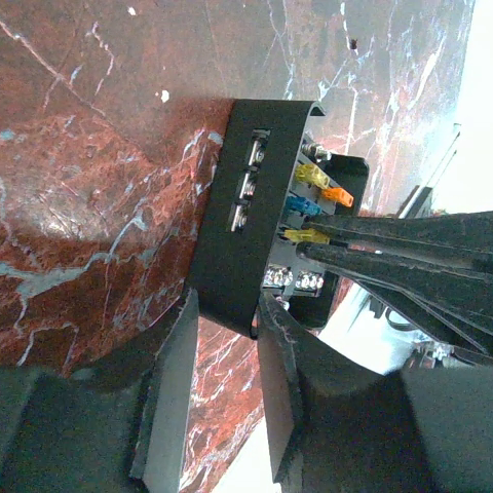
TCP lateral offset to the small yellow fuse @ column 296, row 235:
Right 3.2 cm.
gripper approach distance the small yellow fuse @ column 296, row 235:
1.9 cm.
